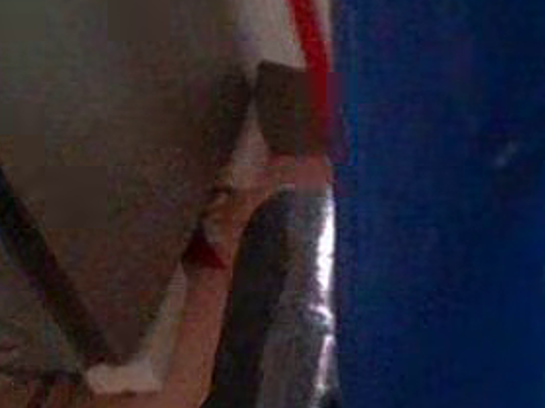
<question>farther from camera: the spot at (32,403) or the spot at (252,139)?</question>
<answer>It's the spot at (252,139).</answer>
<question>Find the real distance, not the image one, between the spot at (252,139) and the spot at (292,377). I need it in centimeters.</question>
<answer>About 127 cm.</answer>
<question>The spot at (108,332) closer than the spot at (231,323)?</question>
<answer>Nope</answer>
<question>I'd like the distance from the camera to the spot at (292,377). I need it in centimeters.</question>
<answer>Depth: 7 cm.</answer>
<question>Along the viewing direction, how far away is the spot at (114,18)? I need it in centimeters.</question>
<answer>Its depth is about 96 cm.</answer>
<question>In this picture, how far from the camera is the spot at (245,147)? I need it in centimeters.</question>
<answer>132 cm from the camera.</answer>
